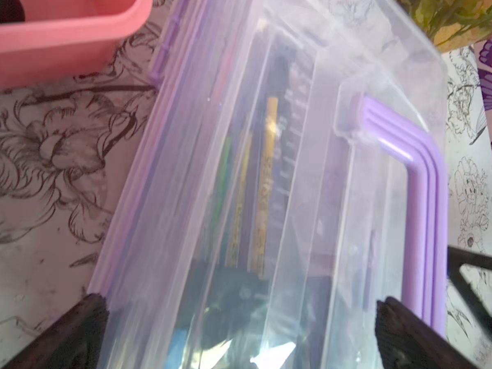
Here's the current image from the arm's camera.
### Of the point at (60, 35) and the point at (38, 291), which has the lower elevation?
The point at (38, 291).

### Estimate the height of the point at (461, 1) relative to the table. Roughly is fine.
3 inches.

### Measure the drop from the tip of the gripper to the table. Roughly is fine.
4 inches.

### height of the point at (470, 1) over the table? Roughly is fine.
3 inches.

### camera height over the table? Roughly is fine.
8 inches.

